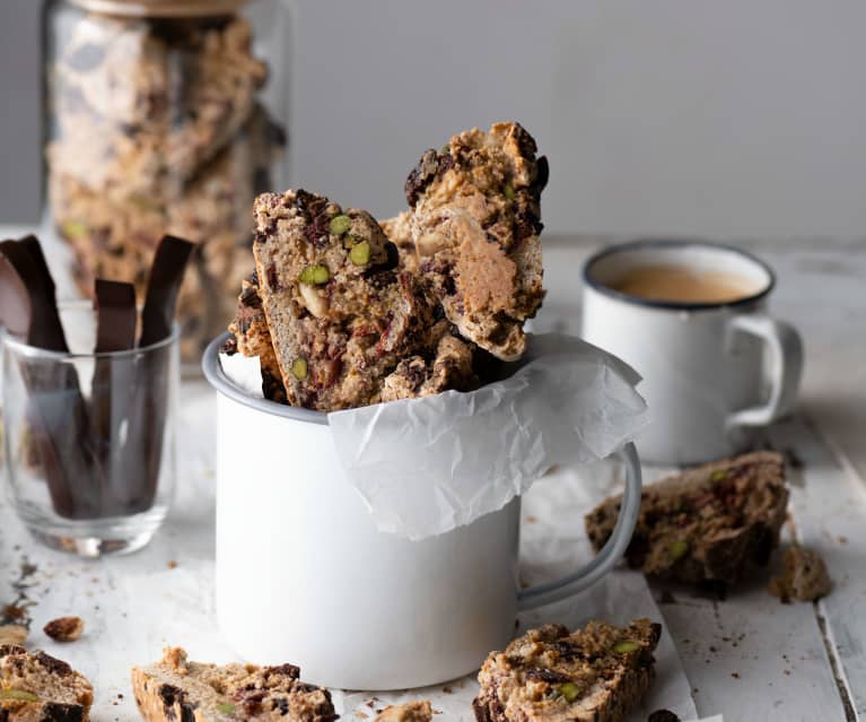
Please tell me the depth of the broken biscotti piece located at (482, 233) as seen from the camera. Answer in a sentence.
The broken biscotti piece located at (482, 233) lies at roughly 52.2 cm from the camera.
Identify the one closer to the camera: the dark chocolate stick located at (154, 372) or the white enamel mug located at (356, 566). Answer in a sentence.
Out of the dark chocolate stick located at (154, 372) and the white enamel mug located at (356, 566), closest to the camera is the white enamel mug.
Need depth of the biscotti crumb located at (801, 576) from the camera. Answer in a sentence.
The depth of the biscotti crumb located at (801, 576) is 61.0 cm.
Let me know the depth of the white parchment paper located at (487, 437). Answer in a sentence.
The distance between the lens and the white parchment paper located at (487, 437) is 52.7 cm.
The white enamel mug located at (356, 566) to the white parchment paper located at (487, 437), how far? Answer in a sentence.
The distance of the white enamel mug located at (356, 566) from the white parchment paper located at (487, 437) is about 5.0 cm.
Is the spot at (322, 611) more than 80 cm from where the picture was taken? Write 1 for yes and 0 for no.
0
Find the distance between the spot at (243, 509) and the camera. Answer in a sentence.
Judging by eye, the spot at (243, 509) is 55.2 cm from the camera.
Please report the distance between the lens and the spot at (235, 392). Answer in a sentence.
Seen from the camera, the spot at (235, 392) lies at a depth of 54.1 cm.
